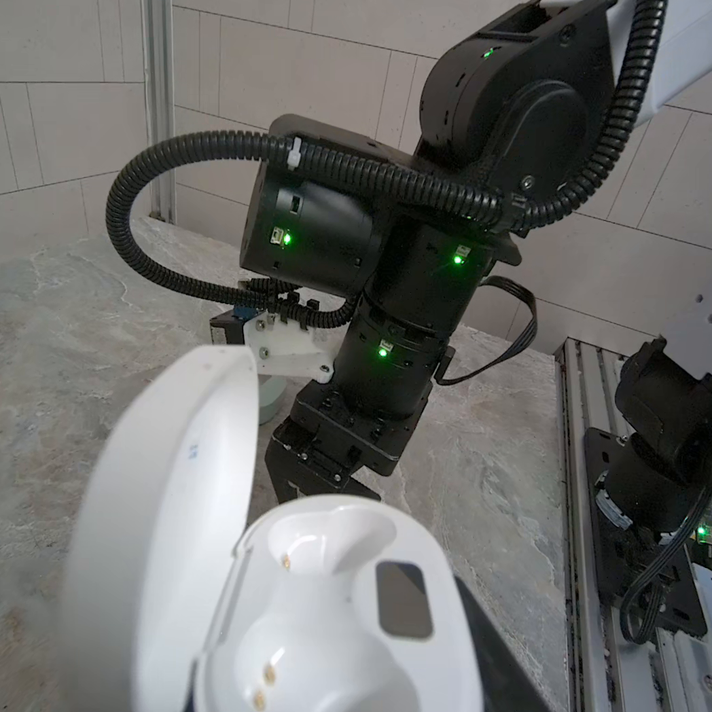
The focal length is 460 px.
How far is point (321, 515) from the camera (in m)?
0.085
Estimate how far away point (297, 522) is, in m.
0.085
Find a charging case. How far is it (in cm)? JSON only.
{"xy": [177, 624], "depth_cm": 6.5}
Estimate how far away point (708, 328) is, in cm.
31.6
